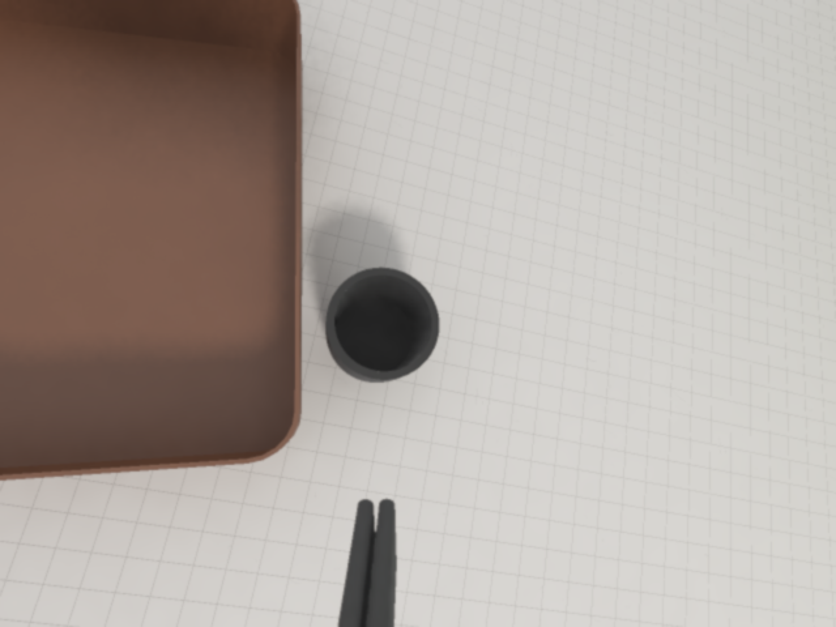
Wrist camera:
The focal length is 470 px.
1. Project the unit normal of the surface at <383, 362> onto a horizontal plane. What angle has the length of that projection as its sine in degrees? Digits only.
0
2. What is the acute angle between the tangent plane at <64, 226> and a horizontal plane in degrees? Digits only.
0
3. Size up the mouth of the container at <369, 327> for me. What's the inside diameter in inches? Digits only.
2
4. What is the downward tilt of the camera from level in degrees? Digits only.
72
